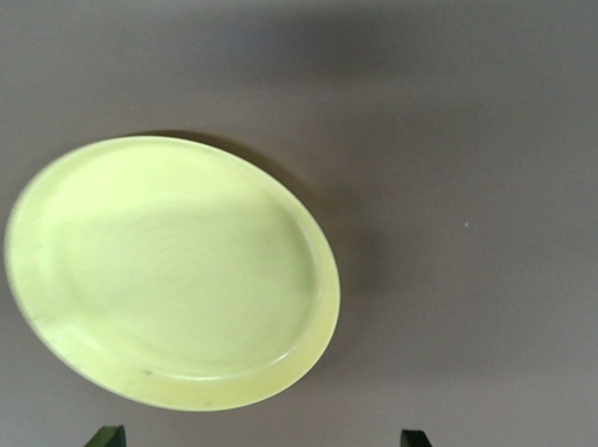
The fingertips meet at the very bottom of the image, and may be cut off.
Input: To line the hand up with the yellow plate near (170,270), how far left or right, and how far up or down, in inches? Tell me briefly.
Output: Just 2.5 inches to the left and 1.8 inches up.
